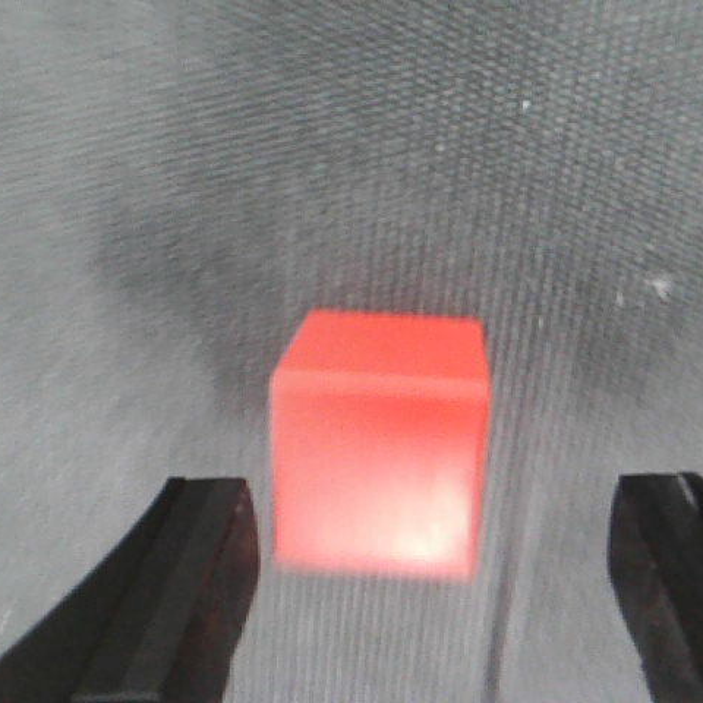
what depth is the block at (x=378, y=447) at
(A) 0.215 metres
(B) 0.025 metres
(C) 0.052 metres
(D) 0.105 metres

D

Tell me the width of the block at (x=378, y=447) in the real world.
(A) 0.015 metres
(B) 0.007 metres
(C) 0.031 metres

C

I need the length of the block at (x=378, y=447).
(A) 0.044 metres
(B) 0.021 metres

A

